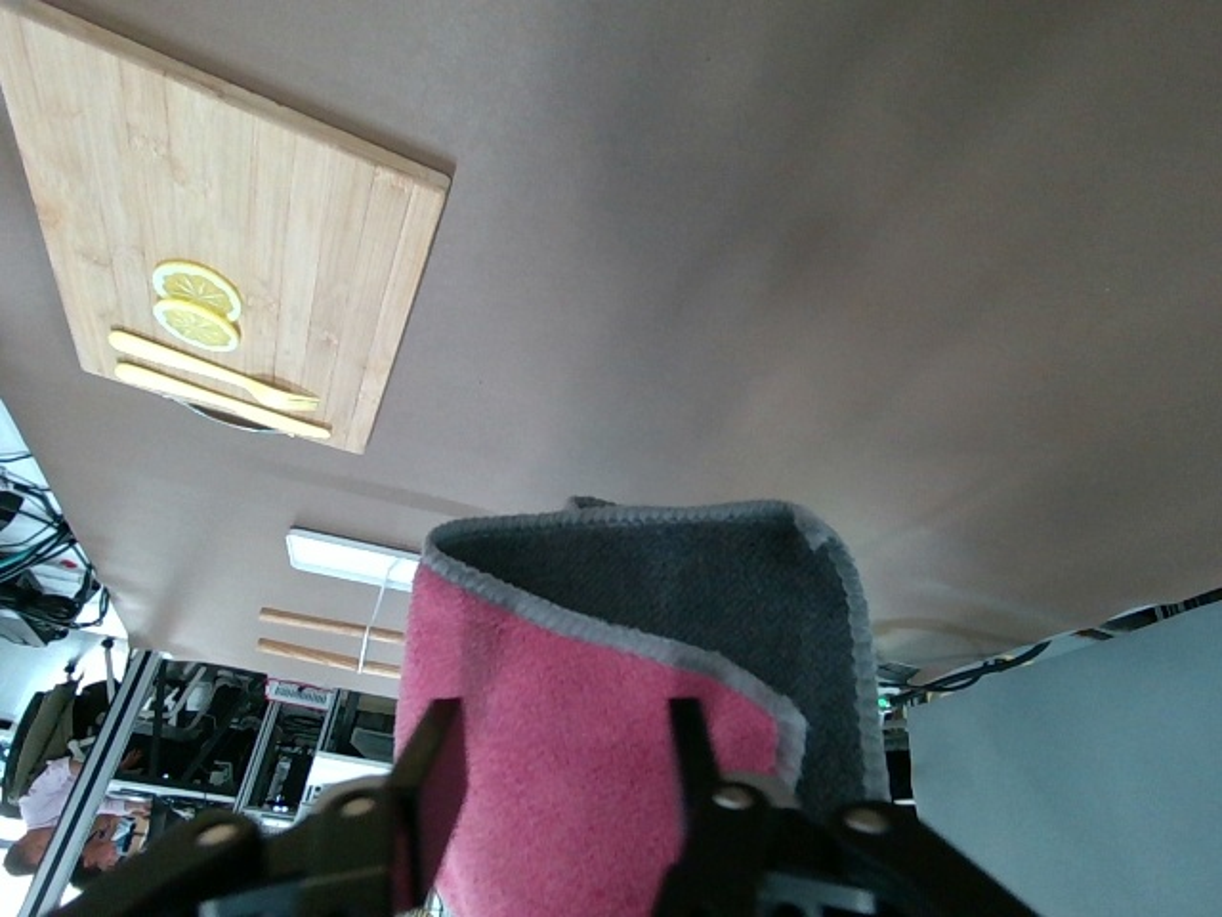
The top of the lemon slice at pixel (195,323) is 20 mm above the table.
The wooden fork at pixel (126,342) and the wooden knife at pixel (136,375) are 47 mm apart.
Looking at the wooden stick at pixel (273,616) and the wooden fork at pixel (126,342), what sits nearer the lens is the wooden fork.
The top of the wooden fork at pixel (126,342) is 19 mm above the table.
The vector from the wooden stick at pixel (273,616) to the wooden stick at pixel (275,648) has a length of 136 mm.
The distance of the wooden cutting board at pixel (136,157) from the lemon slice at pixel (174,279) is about 97 mm.
